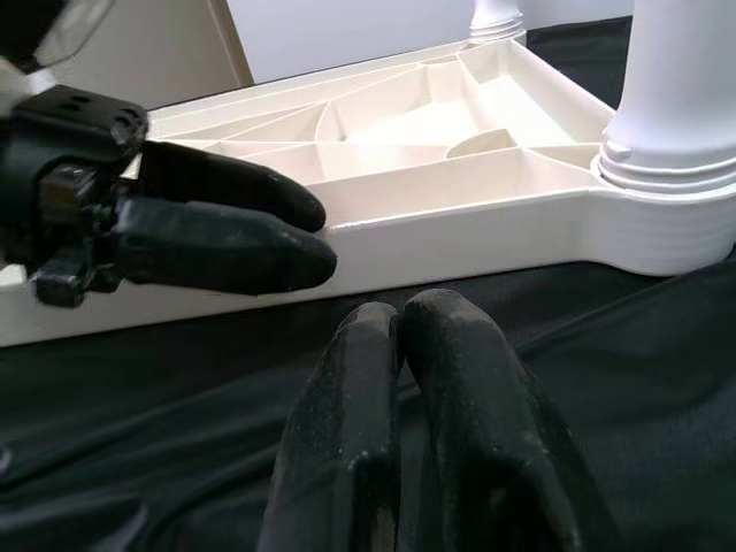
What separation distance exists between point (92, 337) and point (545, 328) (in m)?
0.20

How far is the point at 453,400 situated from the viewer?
0.206 ft

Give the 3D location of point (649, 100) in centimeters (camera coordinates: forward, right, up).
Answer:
(14.3, 8.7, 5.3)

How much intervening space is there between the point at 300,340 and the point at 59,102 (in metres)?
0.11

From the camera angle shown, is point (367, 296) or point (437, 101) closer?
point (367, 296)

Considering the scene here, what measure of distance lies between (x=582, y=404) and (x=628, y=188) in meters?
0.07

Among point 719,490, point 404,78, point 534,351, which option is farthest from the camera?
point 404,78

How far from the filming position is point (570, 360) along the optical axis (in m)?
0.14

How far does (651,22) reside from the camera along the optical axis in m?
0.13

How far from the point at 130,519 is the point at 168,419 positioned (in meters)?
0.04

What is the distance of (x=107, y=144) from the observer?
13.2cm

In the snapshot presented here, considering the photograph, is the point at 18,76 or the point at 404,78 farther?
the point at 404,78

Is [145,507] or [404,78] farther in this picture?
[404,78]

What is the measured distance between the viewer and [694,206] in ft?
0.48

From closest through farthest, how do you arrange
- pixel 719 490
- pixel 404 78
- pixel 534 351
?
pixel 719 490
pixel 534 351
pixel 404 78

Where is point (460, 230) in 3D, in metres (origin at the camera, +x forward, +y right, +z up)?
(0.172, 0.034, 0.015)

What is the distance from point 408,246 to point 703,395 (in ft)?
0.33

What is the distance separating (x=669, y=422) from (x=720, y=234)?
0.239 feet

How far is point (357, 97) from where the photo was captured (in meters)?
0.34

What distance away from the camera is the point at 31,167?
0.397 feet

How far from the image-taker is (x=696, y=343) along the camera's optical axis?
0.462 ft

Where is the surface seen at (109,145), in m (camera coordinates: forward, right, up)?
(0.132, -0.074, 0.036)

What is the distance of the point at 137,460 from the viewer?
15.8 cm
